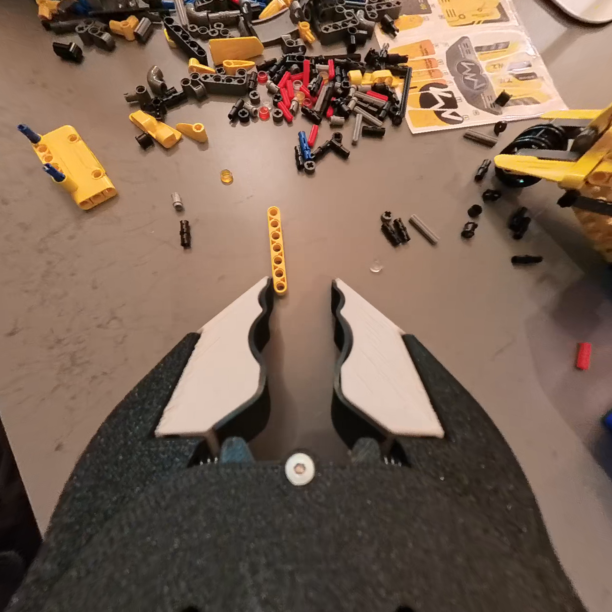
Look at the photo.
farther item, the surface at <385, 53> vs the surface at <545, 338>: the surface at <385, 53>
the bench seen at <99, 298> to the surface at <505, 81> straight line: 32.8 centimetres
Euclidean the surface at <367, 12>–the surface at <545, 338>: 27.2 centimetres
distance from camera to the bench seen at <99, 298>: 14.9 centimetres
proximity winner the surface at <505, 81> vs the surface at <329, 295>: the surface at <329, 295>
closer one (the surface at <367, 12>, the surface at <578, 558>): the surface at <578, 558>
